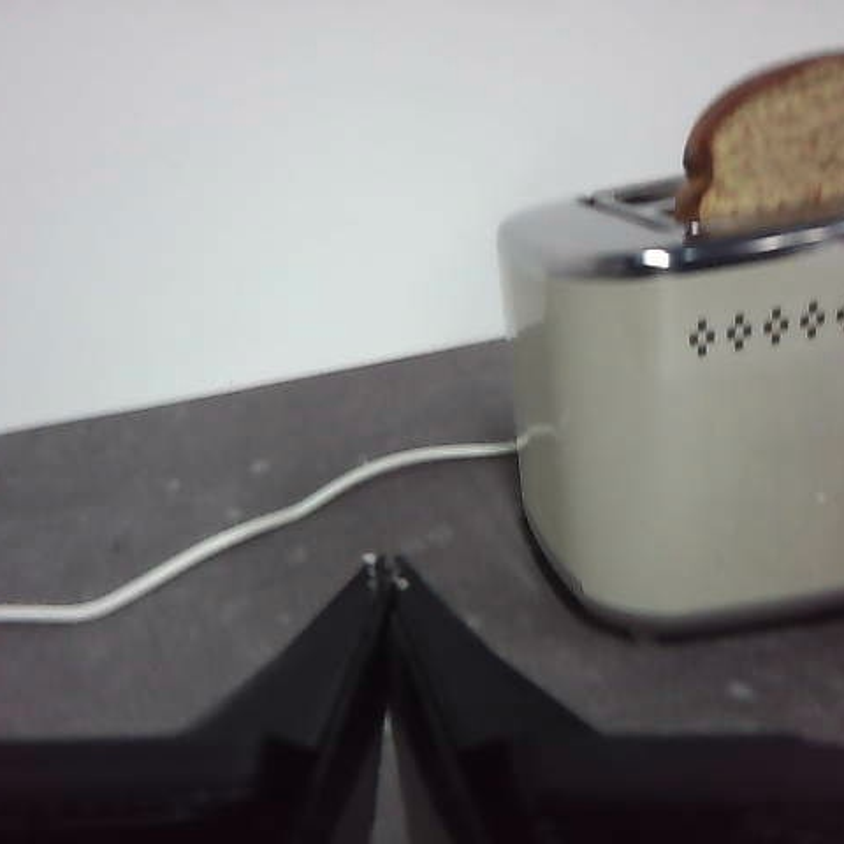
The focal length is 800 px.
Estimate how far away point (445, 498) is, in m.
0.51
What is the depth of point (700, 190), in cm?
30.4
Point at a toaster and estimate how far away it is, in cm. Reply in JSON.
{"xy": [727, 391], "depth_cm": 29.6}
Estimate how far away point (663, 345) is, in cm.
29.1
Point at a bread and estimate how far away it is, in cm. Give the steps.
Position in the image: (820, 136)
Edge pixels: (797, 62), (812, 216)
Size in pixels = √((812 - 797)² + (216 - 62)²) = 155 px
True size ≈ 5.5 cm
Depth = focal length · true size / size in pixels = 800 · 5.5 / 155 = 28.4 cm
